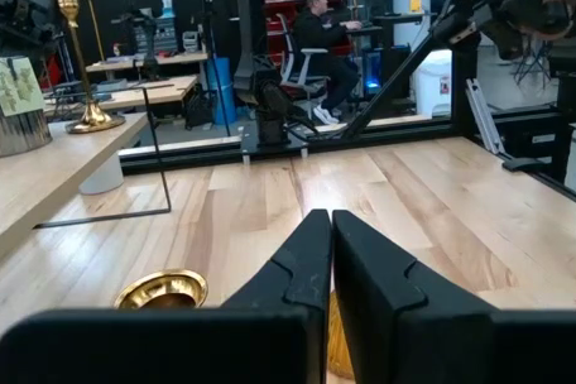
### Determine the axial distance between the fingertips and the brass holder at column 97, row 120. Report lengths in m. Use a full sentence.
The along-axis distance from the fingertips to the brass holder at column 97, row 120 works out to 0.37 m.

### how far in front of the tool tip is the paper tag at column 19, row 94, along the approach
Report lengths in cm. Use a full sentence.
The forward offset of the paper tag at column 19, row 94 from the gripper's fingertips along the approach axis is 30 cm.

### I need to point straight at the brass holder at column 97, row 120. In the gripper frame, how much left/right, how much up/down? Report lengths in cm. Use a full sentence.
The alignment correction needed for the brass holder at column 97, row 120 in the gripper's own frame is 24 cm left and 6 cm down.

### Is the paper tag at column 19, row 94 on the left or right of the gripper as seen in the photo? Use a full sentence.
To bring the tool in line with the paper tag at column 19, row 94, nudge it left.

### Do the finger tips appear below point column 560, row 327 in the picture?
No.

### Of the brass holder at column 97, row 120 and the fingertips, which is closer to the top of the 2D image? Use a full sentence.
The brass holder at column 97, row 120 is nearer the top of the 2D image than the fingertips.

